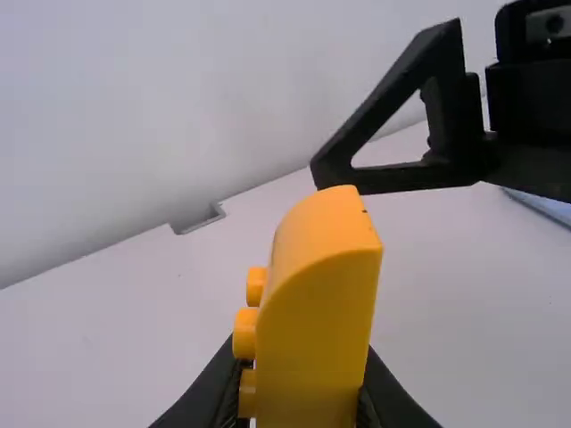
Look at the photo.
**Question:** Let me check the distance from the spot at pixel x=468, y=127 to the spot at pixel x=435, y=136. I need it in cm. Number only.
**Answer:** 1.3

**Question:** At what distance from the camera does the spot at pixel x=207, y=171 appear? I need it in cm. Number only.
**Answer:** 45.5

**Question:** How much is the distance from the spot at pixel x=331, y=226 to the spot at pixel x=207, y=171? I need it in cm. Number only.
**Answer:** 41.5

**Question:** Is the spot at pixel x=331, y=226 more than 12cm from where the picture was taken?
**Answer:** no

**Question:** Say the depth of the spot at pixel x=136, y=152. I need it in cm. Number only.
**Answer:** 38.8

